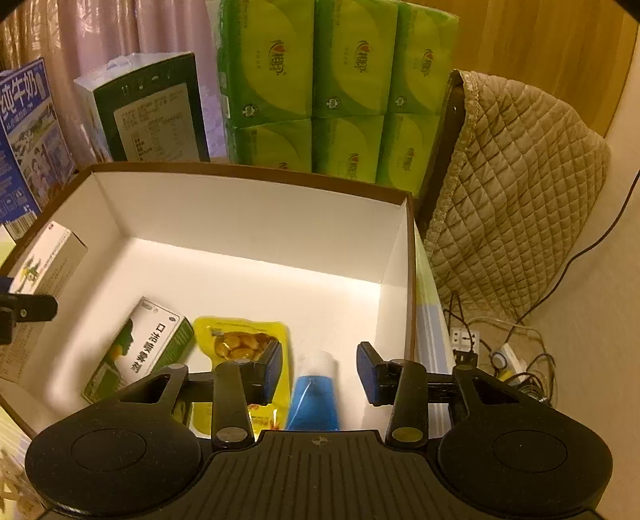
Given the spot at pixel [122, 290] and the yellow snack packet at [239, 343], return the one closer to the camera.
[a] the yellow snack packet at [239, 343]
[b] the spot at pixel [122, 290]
[a]
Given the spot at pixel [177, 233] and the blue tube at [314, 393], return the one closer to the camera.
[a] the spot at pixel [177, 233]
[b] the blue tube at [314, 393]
[b]
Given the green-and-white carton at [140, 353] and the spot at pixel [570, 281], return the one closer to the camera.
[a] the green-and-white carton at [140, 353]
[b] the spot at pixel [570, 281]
[a]
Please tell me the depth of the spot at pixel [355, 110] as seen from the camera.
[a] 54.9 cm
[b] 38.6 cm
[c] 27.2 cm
[c]
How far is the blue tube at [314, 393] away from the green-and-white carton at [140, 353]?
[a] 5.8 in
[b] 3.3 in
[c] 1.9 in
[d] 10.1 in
[a]
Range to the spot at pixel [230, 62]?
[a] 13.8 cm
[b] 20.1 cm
[b]
